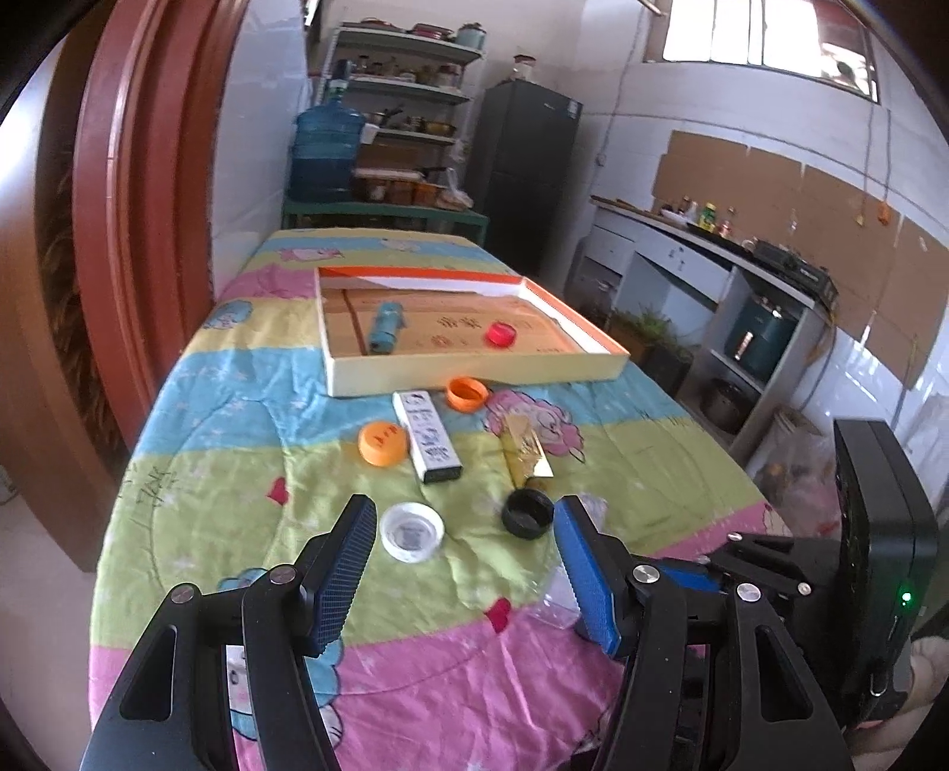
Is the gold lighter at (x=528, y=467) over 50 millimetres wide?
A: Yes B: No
B
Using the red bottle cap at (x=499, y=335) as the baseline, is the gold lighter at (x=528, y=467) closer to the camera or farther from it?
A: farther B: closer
B
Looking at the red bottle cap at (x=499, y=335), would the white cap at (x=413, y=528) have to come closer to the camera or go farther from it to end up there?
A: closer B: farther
B
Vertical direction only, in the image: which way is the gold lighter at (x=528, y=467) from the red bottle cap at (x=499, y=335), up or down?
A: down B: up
A
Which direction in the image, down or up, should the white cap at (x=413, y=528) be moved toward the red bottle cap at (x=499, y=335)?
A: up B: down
A
